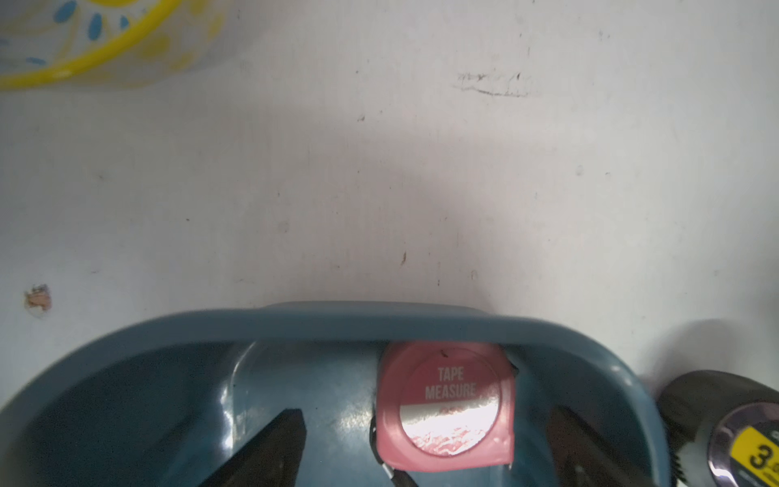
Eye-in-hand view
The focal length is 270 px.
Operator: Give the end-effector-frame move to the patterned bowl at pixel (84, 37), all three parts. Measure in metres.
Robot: 0.106 m to the left, 0.108 m up, 0.048 m forward.
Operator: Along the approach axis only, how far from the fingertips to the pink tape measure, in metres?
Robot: 0.005 m.
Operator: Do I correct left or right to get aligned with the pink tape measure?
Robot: Right.
